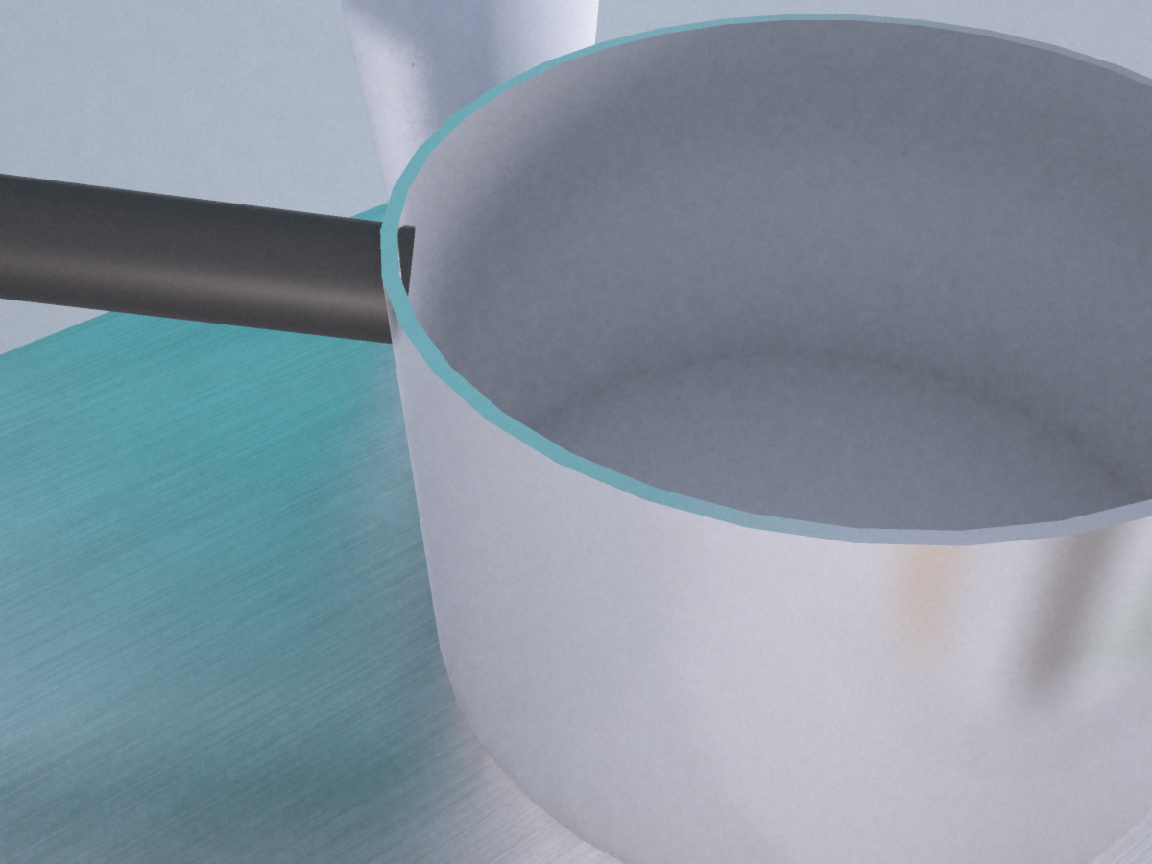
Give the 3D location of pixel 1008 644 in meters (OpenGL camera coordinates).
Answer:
(0.063, -0.031, -0.215)

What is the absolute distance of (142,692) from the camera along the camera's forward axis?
30.7cm

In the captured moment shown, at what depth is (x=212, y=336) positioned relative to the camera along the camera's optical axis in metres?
0.403

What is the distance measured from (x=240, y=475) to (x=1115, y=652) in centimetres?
21.2

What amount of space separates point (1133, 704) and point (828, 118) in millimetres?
159

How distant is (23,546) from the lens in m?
0.341

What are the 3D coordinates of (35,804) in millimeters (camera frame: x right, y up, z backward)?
(-104, -72, -286)

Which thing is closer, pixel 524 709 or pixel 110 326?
pixel 524 709

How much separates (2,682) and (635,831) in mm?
140

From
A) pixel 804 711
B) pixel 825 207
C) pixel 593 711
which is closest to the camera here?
pixel 804 711

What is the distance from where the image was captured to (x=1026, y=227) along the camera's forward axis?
339 millimetres

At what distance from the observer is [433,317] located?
0.299 m

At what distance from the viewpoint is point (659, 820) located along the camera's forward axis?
0.258 m

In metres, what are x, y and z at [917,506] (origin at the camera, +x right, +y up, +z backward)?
(0.078, -0.017, -0.339)

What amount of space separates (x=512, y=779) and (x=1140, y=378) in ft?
0.538

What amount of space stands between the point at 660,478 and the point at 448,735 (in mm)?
85

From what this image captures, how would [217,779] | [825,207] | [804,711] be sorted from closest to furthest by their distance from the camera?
[804,711] → [217,779] → [825,207]

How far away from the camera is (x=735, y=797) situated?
0.803 ft

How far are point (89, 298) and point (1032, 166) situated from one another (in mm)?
203

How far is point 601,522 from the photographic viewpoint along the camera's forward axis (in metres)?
0.217

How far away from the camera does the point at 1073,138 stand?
32.0 cm

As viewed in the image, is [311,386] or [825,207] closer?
[825,207]
